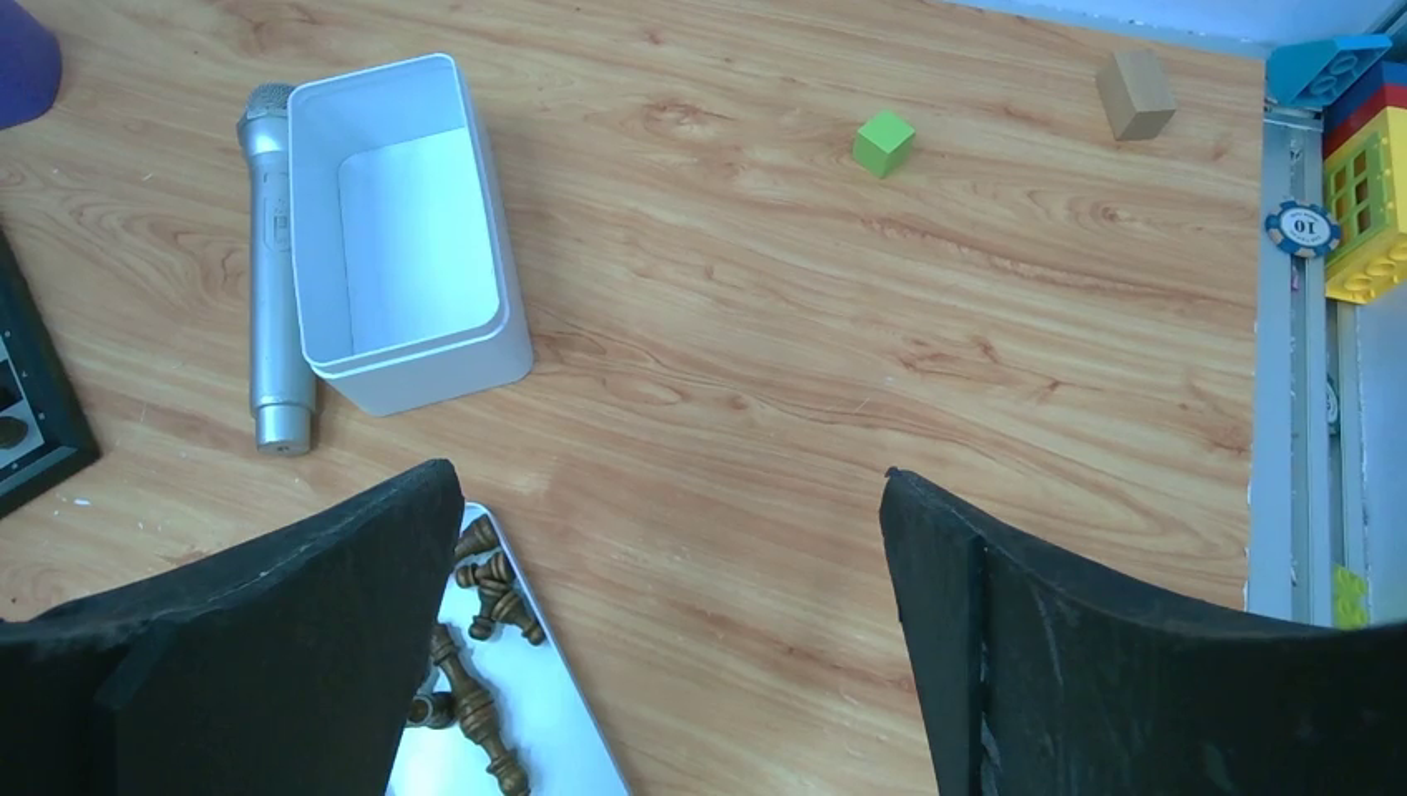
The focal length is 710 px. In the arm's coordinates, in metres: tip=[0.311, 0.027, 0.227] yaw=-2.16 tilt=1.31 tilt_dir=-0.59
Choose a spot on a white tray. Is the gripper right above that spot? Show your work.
White tray: at (550, 725)
Going straight down, the gripper lands at: (694, 615)
Offset right in the picture ≈ -0.066 m
Offset up in the picture ≈ -0.049 m
Picture right, in the arm's axes = (cos(yaw), sin(yaw)) = (cos(-2.16), sin(-2.16)) = (-0.556, -0.831)
Picture up, in the arm's axes = (-sin(yaw), cos(yaw)) = (0.831, -0.556)
Move = offset right · picture right + offset up · picture up = -0.066 · (-0.556, -0.831) + (-0.049) · (0.831, -0.556) = (-0.004, 0.082) m
Goal = tip + move = (0.311, 0.027) + (-0.004, 0.082) = (0.307, 0.109) m
Length of the move = √((-0.004)² + 0.082²) = 0.082 m
Lined up (within 0.02 m)? 0.082 ≥ 0.02, so no
